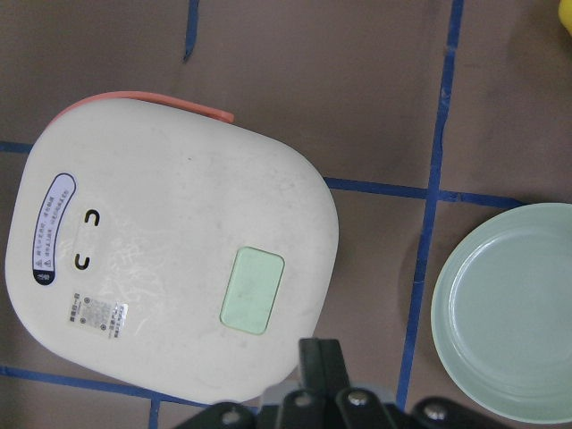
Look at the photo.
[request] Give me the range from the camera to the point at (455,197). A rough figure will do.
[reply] 15 in
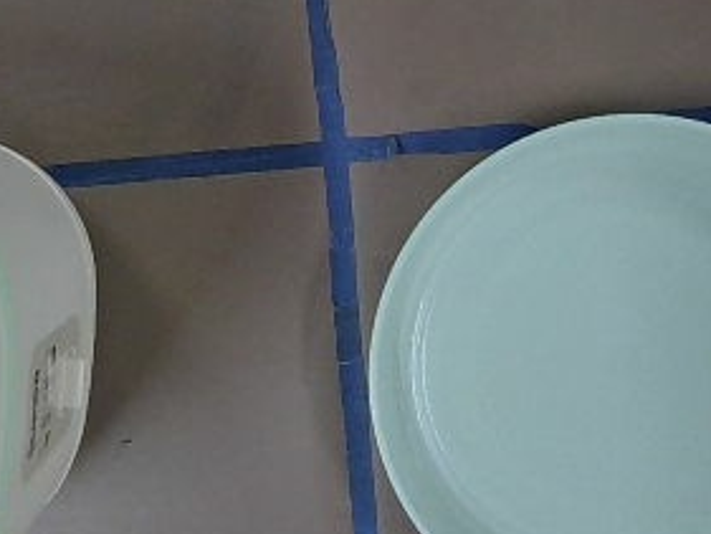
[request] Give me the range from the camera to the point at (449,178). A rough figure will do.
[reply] 19 in
